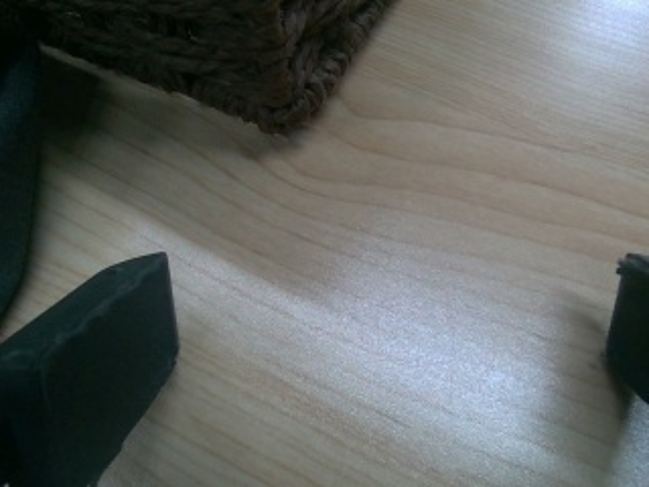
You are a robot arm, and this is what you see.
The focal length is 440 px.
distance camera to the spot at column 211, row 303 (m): 0.106
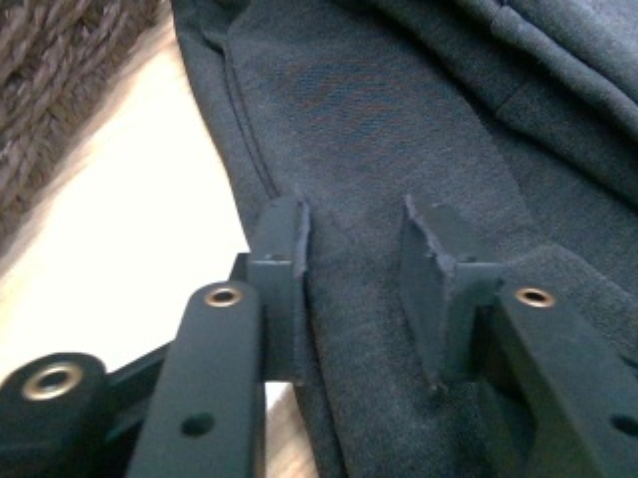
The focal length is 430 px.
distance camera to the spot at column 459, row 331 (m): 0.078
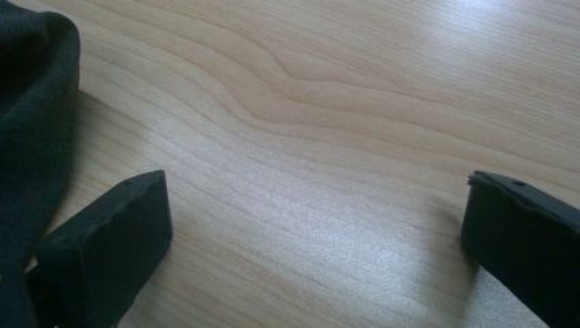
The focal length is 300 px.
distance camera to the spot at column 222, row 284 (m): 0.093
